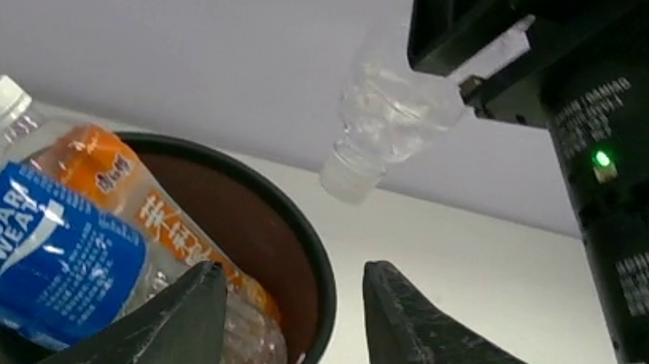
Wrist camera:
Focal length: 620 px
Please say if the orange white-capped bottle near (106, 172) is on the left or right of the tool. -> left
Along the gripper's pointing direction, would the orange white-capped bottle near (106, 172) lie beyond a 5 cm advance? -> yes
